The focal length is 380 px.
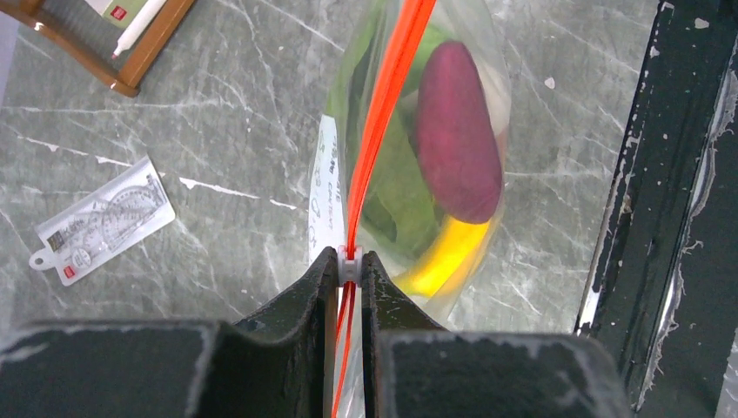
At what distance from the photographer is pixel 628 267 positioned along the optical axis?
1.087ft

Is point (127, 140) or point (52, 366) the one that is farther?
point (127, 140)

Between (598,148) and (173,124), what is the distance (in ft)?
1.44

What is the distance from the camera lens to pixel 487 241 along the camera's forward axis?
355mm

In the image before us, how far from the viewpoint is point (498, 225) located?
354 millimetres

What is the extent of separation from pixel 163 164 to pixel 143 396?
1.486ft

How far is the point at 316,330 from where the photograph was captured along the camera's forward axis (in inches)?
2.80

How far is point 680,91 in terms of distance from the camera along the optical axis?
32.5 centimetres

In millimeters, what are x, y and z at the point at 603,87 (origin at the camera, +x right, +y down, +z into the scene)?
(215, -113, 339)

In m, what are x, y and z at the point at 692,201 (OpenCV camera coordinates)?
(0.280, -0.008, 0.320)

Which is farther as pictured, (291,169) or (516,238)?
(291,169)

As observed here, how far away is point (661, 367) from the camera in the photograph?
12.63 inches

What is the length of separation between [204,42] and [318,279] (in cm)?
41.2

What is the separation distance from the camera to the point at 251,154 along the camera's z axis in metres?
0.40

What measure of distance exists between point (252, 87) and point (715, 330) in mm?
488

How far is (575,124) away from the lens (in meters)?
0.34

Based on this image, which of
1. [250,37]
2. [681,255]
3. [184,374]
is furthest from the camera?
[250,37]

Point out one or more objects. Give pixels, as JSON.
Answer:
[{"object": "food", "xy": [457, 139]}]
